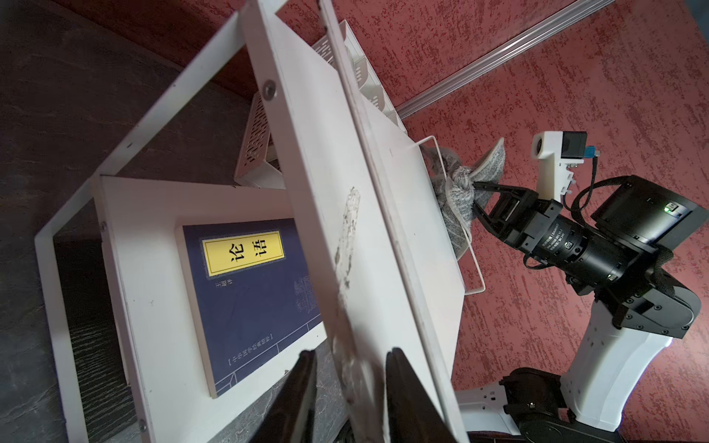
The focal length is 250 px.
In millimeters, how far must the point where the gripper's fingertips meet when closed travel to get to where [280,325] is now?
190

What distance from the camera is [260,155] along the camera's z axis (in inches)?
18.56

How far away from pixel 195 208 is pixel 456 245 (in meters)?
0.31

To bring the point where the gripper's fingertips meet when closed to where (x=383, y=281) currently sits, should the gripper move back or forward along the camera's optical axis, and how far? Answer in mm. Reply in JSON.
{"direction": "forward", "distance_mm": 19}

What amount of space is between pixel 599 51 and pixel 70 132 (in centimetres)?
108.8

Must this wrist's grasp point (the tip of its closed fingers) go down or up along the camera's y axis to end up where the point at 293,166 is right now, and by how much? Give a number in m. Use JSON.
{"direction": "up", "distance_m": 0.069}

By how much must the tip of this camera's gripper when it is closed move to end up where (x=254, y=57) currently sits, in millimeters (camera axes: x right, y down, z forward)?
(-39, -111, 4)

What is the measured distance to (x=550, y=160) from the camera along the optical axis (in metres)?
0.30

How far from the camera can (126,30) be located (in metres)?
0.41

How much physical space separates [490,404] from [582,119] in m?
0.70

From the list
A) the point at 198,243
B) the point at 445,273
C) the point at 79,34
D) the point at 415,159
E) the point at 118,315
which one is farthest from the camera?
the point at 79,34

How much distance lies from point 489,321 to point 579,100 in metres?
0.62

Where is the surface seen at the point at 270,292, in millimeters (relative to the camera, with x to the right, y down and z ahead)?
(-86, 72, 263)

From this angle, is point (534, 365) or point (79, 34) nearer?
point (79, 34)

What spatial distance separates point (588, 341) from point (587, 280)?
10.8 cm

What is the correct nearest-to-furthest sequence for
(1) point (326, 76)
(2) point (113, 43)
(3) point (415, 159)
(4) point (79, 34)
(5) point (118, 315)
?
(1) point (326, 76) → (5) point (118, 315) → (3) point (415, 159) → (4) point (79, 34) → (2) point (113, 43)

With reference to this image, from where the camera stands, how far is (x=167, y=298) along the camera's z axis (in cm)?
19.0

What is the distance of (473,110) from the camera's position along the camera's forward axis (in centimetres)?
78.2

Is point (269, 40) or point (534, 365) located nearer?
point (269, 40)

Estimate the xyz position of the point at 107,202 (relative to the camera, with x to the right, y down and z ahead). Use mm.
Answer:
(-175, -12, 178)

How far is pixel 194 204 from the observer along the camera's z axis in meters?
0.23

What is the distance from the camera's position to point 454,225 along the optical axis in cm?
33.3

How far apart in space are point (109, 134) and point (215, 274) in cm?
28.8

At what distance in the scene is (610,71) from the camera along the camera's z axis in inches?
24.97

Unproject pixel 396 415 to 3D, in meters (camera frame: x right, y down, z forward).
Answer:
(0.013, 0.053, 0.072)

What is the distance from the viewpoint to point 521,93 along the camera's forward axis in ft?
2.37

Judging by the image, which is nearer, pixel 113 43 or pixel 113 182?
pixel 113 182
